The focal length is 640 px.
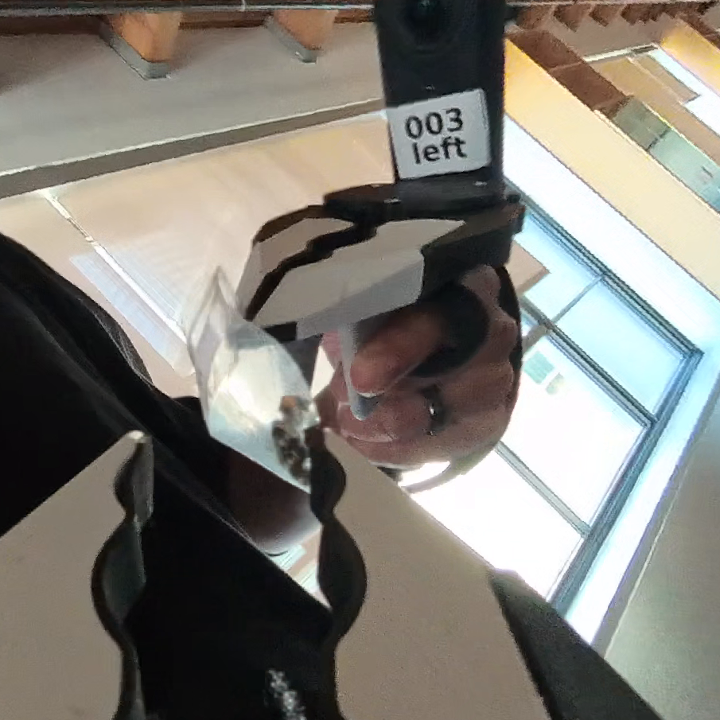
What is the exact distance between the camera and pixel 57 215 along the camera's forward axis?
7.472 ft

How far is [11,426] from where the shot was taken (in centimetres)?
26.6

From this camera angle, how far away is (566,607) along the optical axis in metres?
2.60

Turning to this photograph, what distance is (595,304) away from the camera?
15.629 ft

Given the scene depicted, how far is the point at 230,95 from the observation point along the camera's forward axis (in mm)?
3264

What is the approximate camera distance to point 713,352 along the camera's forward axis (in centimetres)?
479.5

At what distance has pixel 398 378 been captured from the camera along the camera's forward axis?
0.768 ft

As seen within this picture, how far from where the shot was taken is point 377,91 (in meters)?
4.24
